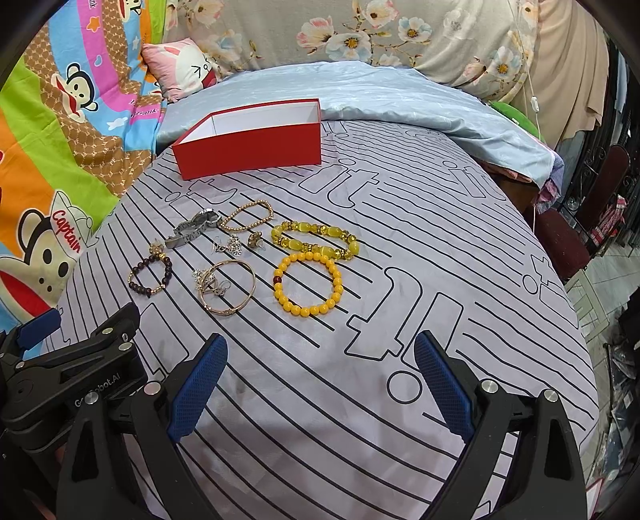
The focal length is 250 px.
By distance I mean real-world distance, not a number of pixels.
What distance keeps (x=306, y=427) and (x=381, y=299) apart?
116 millimetres

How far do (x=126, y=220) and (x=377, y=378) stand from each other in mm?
388

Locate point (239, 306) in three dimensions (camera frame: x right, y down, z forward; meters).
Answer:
(-0.069, 0.031, 0.198)

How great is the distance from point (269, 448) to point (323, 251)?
172 mm

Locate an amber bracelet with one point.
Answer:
[315,239]

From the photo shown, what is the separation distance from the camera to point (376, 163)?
0.34 metres

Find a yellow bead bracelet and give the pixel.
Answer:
(308,284)

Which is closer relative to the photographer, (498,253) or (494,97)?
(498,253)

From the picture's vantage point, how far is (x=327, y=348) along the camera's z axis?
0.18 meters

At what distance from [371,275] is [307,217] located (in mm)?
101

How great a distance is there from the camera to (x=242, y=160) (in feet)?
1.07

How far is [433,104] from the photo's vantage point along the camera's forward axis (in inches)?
21.23

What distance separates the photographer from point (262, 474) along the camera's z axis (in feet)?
0.38

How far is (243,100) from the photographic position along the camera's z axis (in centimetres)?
53.5

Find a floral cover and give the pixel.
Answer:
(360,36)

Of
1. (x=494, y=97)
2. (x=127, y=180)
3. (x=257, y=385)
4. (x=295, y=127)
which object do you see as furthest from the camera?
(x=494, y=97)

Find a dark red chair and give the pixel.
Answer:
[591, 208]

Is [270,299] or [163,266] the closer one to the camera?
[270,299]

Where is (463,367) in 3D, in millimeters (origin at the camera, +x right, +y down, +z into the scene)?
(54, 37, 78)

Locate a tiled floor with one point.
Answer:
(600, 288)

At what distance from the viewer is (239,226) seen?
0.26 metres

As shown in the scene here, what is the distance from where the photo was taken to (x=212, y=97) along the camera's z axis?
624 millimetres
